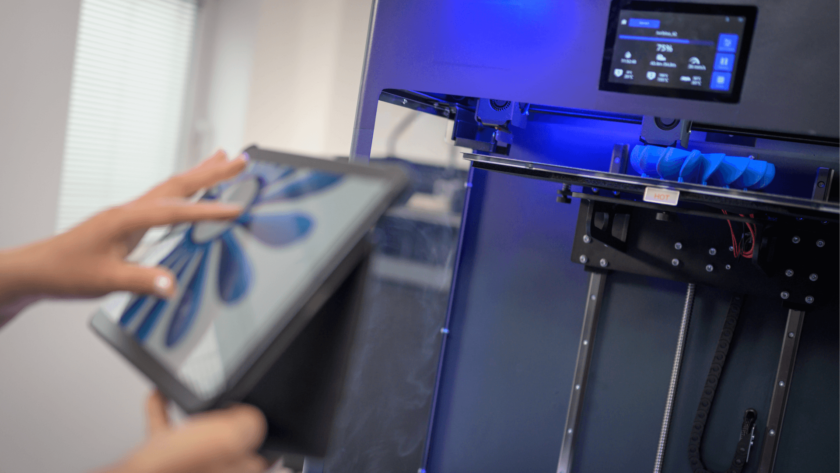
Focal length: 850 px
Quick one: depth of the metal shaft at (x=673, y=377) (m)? Roughly 1.366 m.
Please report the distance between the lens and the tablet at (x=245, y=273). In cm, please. Roughly 58.5 cm.
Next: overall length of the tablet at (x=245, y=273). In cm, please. Roughly 21.5 cm.
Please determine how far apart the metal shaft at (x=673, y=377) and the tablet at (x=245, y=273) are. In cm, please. Roughly 96.5 cm.
